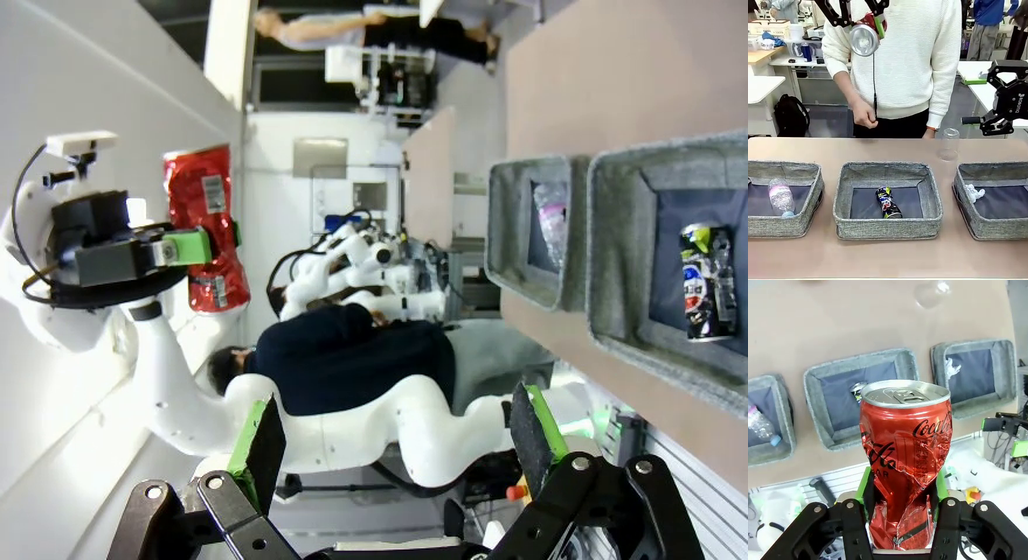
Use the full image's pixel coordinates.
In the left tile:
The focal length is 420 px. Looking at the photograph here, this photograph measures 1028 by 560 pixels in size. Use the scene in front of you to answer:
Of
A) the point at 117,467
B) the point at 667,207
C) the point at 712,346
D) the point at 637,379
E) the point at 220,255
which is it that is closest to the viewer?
the point at 220,255

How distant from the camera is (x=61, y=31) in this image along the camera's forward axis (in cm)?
147.5

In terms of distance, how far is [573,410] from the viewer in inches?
30.35

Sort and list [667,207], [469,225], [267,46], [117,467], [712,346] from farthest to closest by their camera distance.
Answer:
[267,46]
[469,225]
[117,467]
[667,207]
[712,346]

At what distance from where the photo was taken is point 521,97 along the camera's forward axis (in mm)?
772

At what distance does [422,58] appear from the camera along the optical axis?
4640 millimetres

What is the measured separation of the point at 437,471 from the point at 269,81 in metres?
6.472

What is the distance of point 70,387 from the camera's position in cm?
189.2

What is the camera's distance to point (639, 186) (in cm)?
43.2

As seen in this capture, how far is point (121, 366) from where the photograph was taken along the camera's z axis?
2.516 metres

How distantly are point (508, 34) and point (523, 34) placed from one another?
0.268 metres

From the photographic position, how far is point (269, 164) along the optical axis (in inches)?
232.68

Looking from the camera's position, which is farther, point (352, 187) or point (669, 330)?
point (352, 187)

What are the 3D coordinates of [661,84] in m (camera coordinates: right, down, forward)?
(0.347, -0.248, 0.386)

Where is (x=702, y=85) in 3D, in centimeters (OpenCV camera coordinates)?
(35.4, -22.0, 31.7)

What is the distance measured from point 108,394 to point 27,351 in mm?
856

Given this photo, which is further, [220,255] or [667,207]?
[667,207]

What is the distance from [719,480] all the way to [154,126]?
370.3 cm

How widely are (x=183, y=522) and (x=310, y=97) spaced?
6.582m

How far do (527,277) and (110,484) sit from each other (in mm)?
2679

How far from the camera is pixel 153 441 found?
110.72 inches

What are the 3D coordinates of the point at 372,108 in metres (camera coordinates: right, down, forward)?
(0.011, -2.209, 4.872)
